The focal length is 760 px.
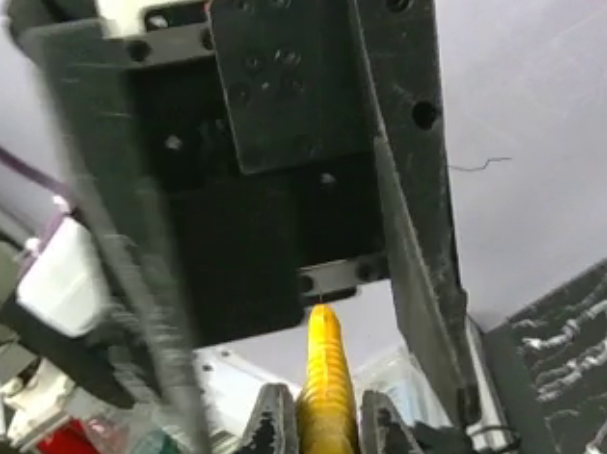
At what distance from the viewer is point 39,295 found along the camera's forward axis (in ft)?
1.618

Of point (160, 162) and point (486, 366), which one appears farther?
point (486, 366)

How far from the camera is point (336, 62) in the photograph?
21.9 centimetres

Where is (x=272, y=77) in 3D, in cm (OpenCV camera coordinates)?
(-0.8, -4.1, 21.8)

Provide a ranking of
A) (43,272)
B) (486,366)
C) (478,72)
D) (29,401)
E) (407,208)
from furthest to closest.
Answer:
(29,401), (486,366), (478,72), (43,272), (407,208)

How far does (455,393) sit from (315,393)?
0.049m

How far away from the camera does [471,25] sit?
70.3cm

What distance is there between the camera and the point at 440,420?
0.756 meters

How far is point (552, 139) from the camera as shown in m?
0.757

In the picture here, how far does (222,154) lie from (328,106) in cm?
3.4

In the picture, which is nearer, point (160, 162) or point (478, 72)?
point (160, 162)

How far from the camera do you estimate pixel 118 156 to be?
0.196m

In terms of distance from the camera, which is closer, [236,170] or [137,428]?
[236,170]

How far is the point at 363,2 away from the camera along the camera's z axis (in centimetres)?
20.5

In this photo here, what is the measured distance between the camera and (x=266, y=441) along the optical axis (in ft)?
0.358

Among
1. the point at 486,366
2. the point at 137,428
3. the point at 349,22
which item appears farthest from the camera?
the point at 137,428

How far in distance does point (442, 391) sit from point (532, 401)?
55.8cm

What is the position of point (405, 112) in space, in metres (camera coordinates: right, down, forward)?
(0.027, -0.030, 0.201)

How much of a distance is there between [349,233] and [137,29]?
0.086m

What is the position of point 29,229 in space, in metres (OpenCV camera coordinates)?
(-0.283, 0.004, 0.802)

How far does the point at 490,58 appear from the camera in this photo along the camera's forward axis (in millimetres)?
718

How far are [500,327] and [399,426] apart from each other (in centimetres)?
72.0

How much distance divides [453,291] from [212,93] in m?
0.091
